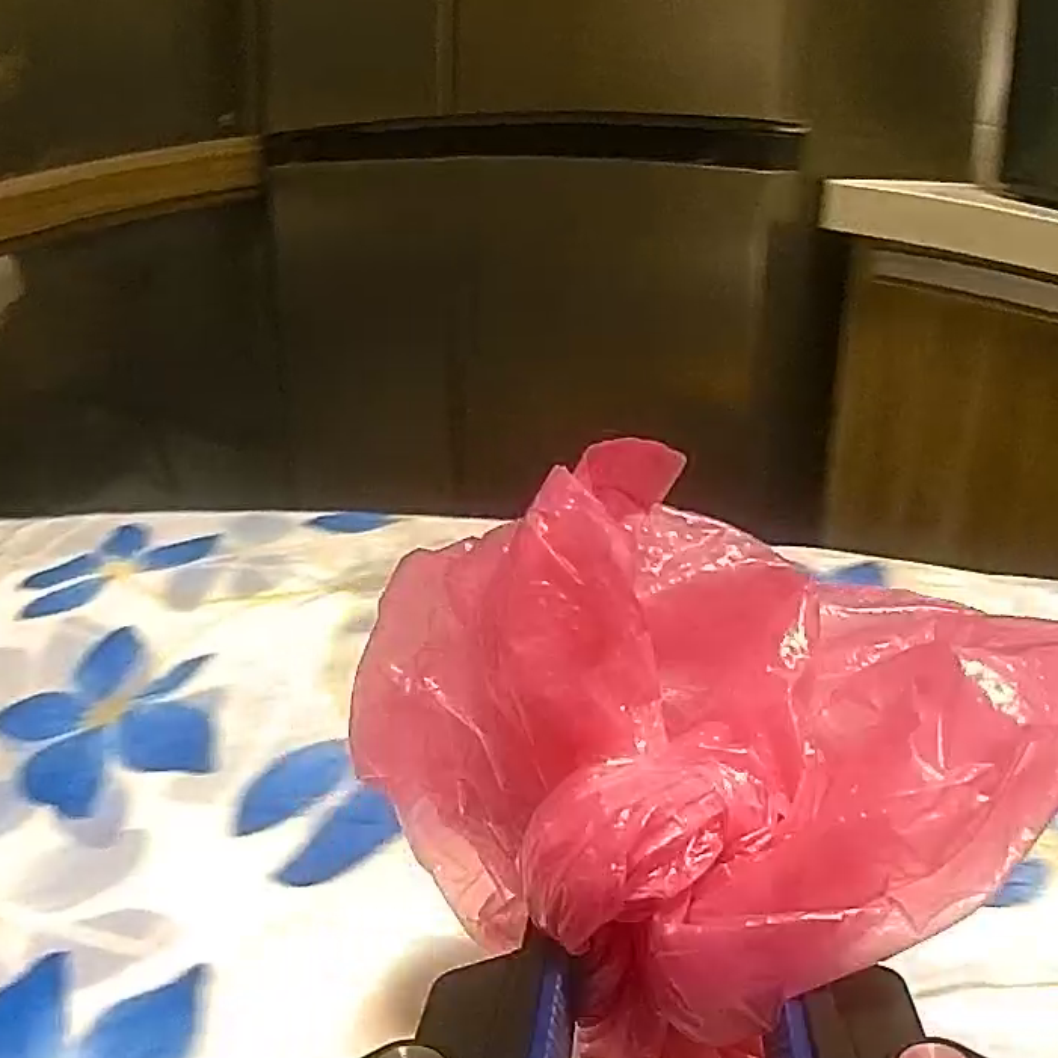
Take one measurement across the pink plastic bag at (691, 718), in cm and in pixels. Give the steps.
True span: about 6.8 cm
Edges: (480, 537), (937, 930)
Span in the image = sqrt((937 - 480)^2 + (930 - 537)^2) = 603 px
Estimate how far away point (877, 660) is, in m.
0.104
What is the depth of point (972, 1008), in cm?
22.0
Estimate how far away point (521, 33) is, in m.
0.730
